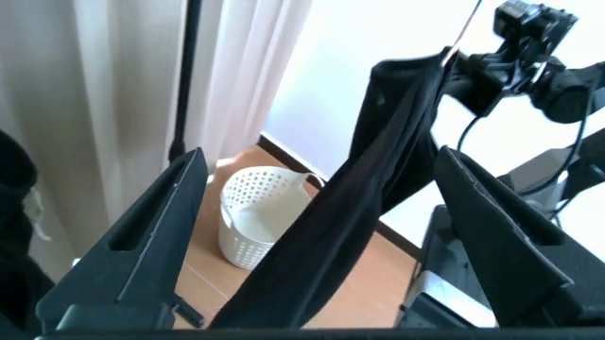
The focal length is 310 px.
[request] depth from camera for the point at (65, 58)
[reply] I'd say 57.7 centimetres.
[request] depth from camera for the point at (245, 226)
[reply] I'd say 147.9 centimetres.
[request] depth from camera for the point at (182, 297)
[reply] I'd say 120.3 centimetres.
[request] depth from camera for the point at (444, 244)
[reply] I'd say 63.9 centimetres.
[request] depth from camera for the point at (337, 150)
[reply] I'd say 175.8 centimetres.
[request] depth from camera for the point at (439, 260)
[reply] I'd say 60.6 centimetres.
